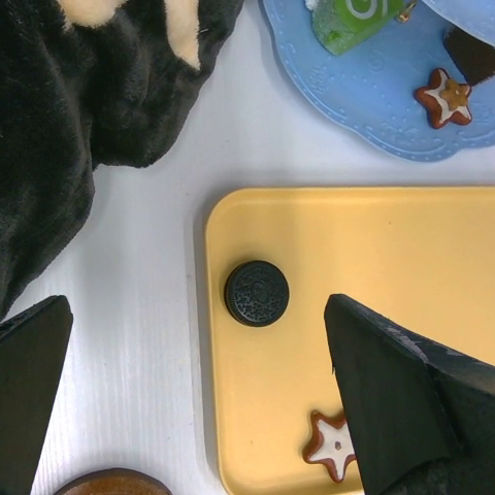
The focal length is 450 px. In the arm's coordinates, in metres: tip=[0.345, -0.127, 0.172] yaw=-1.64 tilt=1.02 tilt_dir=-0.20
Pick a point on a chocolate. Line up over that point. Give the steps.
Chocolate: at (483, 61)
Going straight down, the gripper lands at: (152, 304)
Offset right in the picture ≈ 0.262 m
Offset up in the picture ≈ 0.193 m
Picture right, in the arm's axes = (cos(yaw), sin(yaw)) = (cos(-1.64), sin(-1.64)) = (-0.069, -0.998)
Picture up, in the arm's axes = (-sin(yaw), cos(yaw)) = (0.998, -0.069)
Move = offset right * picture right + offset up * picture up = 0.262 * (-0.069, -0.998) + 0.193 * (0.998, -0.069) = (0.175, -0.275) m
Target = tip + move = (0.345, -0.127) + (0.175, -0.275) = (0.520, -0.402) m
Distance to move = sqrt(0.175^2 + (-0.275)^2) = 0.326 m
Lined up before moving (within 0.02 m)? 0.326 >= 0.02, so no
